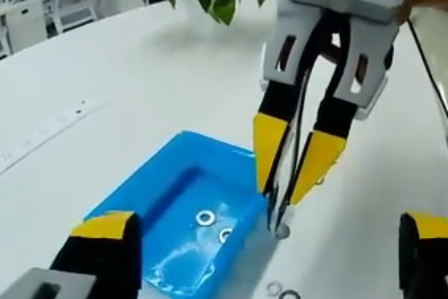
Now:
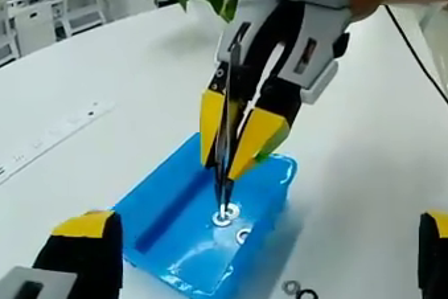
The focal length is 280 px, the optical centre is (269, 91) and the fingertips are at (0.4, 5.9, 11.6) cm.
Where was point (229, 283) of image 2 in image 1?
[210, 283]
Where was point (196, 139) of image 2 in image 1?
[182, 136]
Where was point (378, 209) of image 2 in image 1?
[361, 210]
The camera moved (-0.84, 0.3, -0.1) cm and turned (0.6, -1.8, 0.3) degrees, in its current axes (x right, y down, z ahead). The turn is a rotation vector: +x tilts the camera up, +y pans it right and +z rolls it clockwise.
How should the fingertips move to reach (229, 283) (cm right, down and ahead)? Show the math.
Same point in image 1: (210, 283)
Lens distortion: too large to triangulate
Depth ≈ 16.5 cm
Right of the camera ≈ -2.9 cm
Down from the camera ≈ 13.8 cm
From the fingertips = (right, down, depth) − fingertips = (-2.9, 13.8, 16.5) − (0.4, 5.9, 11.6) = (-3.3, 7.9, 4.9) cm
If I closed now, would that point be between the fingertips? no
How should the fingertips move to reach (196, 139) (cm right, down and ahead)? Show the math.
Same point in image 1: (182, 136)
Lens distortion: small
Without the rotation = (182, 136) rotated by (-0.6, 1.8, -0.3) degrees = (192, 139)
Disparity in x = 192 − 196 = -4 px, too small to triangulate
Depth ≈ 30.4 cm
Right of the camera ≈ -8.2 cm
Down from the camera ≈ 5.4 cm
From the fingertips = (right, down, depth) − fingertips = (-8.2, 5.4, 30.4) − (0.4, 5.9, 11.6) = (-8.6, -0.5, 18.8) cm
If I closed now, would that point be between the fingertips? no
